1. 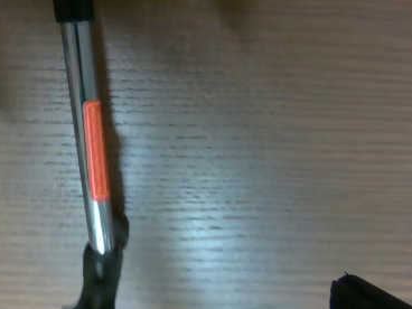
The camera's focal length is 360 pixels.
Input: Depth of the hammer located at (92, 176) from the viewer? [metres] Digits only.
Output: 0.118
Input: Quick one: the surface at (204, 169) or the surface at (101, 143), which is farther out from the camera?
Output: surface at (204, 169)
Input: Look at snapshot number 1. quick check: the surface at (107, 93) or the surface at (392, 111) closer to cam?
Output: surface at (107, 93)
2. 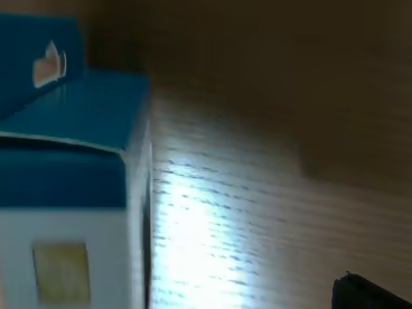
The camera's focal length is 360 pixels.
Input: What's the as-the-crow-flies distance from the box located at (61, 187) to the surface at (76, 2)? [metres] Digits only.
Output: 0.085
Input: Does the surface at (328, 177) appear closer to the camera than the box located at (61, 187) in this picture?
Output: No.
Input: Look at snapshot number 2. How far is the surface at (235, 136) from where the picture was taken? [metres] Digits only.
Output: 0.128
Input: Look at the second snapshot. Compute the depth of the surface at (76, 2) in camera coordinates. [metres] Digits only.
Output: 0.109
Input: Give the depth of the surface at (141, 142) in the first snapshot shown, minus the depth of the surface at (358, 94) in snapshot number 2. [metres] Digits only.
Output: 0.023
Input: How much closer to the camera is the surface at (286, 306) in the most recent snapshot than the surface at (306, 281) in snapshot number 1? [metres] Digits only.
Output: 0.051
